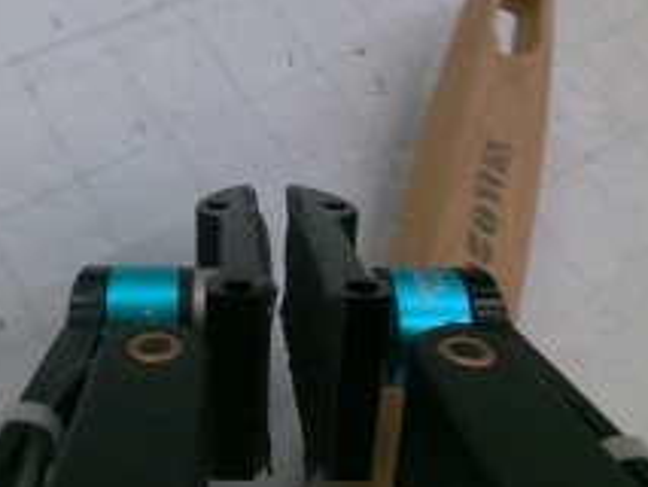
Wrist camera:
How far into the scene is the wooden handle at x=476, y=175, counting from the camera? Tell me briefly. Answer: I'd say 12.4 cm.
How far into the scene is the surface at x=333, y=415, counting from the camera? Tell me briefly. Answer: I'd say 8.1 cm.
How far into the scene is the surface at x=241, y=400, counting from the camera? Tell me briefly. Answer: I'd say 7.8 cm.
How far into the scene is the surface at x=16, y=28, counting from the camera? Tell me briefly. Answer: I'd say 13.4 cm.
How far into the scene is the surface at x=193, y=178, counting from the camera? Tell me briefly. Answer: I'd say 13.3 cm.
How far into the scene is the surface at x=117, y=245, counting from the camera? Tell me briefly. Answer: I'd say 12.3 cm.
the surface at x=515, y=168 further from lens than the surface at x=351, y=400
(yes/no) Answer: Yes
